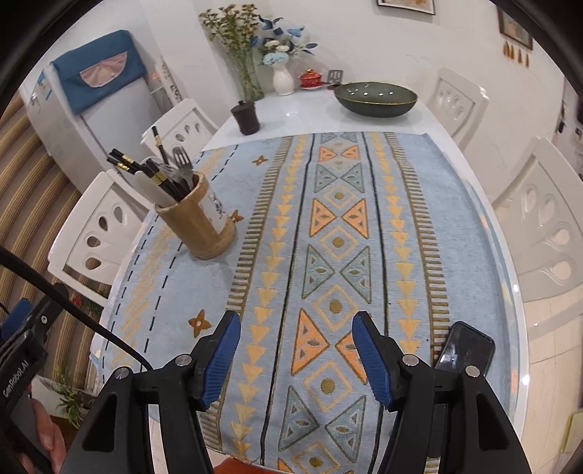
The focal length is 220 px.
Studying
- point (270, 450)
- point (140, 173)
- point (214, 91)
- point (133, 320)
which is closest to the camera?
point (270, 450)

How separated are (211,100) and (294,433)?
3.785 ft

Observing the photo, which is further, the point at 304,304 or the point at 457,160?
the point at 457,160

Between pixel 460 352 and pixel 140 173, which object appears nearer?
pixel 460 352

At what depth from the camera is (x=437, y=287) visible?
9.85 inches

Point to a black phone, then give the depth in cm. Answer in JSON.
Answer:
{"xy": [465, 352], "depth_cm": 19.0}

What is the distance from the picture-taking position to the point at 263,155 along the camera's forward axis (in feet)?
1.708

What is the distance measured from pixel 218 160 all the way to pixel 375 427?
674mm

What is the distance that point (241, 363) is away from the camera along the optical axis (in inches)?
10.15

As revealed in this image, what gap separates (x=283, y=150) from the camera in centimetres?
51.3

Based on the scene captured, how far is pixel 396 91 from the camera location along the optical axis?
20.63 inches

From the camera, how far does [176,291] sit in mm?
341

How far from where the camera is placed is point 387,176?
0.378 meters

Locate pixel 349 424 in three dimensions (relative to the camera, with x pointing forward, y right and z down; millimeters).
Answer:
(190, 63, 183)

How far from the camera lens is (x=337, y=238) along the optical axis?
0.331 m

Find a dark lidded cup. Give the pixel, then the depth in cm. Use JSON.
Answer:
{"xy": [247, 117], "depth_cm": 57.3}

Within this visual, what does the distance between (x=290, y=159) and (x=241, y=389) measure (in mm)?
463

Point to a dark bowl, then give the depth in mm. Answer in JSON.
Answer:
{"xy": [375, 98], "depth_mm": 549}

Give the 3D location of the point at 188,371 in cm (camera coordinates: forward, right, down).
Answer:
(6.9, -3.9, 4.2)

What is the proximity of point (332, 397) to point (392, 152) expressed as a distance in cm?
48.3
